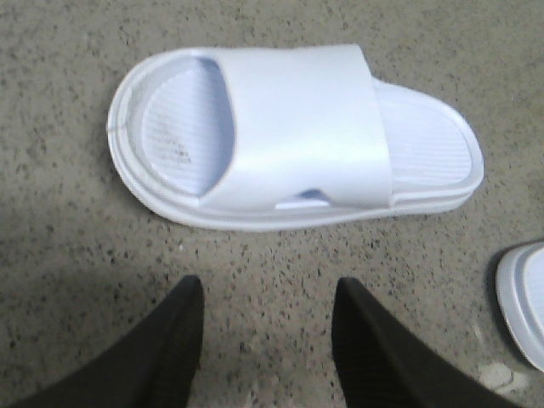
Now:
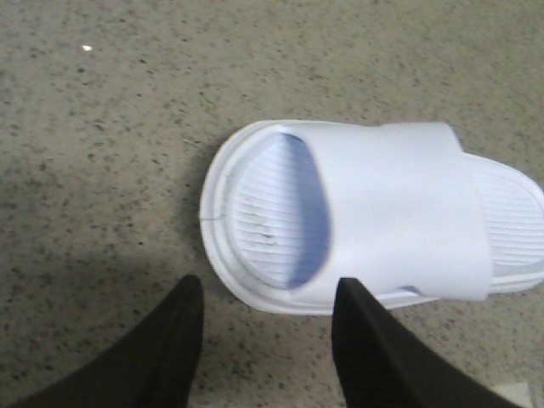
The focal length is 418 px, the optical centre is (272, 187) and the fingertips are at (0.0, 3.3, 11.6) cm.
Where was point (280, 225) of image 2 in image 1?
[194, 144]
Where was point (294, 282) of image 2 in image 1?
[205, 191]
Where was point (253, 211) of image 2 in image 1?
[165, 129]
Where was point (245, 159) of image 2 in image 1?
[155, 77]
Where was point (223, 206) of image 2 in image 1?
[127, 116]
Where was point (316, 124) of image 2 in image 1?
[231, 49]
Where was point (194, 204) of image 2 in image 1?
[105, 122]
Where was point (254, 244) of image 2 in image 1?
[165, 157]
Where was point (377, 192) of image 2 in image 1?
[282, 103]
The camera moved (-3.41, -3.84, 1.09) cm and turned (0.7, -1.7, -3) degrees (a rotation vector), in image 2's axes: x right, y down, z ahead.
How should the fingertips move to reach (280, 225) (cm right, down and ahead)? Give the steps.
Same point in image 1: (194, 144)
Lens distortion: small
Corrected for the turn = (194, 144) rotated by (-0.7, 1.7, 3) degrees = (209, 146)
Parallax in y = 146 - 225 = -79 px
Pixels from centre = 146 - 187 = -41 px
Depth = (focal length * move down - pixels from centre * move ahead) / parallax = (418 * (-3.84) - (-41) * 1.09) / (-79) = (-1605.12 - (-44.69)) / (-79) = -1560.43 / (-79) = 19.8 cm
Right of the camera = (x - centre x) * depth / focal length = (280 - 272) * 19.8 / 418 = 0.4 cm
Down from the camera = (y - centre y) * depth / focal length = (225 - 187) * 19.8 / 418 = 1.8 cm
Offset = (right, down, depth) - fingertips = (0.4, 1.8, 19.8) - (0.0, 3.3, 11.6) = (0.4, -1.5, 8.2) cm
Between the fingers? no
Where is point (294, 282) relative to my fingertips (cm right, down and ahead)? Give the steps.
Same point in image 1: (205, 191)
Lens distortion: small
Corrected for the turn = (205, 191) rotated by (-0.7, 1.7, 3) degrees = (217, 193)
Parallax in y = 193 - 282 = -89 px
Pixels from centre = 193 - 187 = 6 px
Depth = (focal length * move down - pixels from centre * move ahead) / parallax = (418 * (-3.84) - 6 * 1.09) / (-89) = (-1605.12 - 6.54) / (-89) = -1611.66 / (-89) = 18.1 cm
Right of the camera = (x - centre x) * depth / focal length = (294 - 272) * 18.1 / 418 = 1.0 cm
Down from the camera = (y - centre y) * depth / focal length = (282 - 187) * 18.1 / 418 = 4.1 cm
Offset = (right, down, depth) - fingertips = (1.0, 4.1, 18.1) - (0.0, 3.3, 11.6) = (1.0, 0.8, 6.5) cm
Between the fingers? no
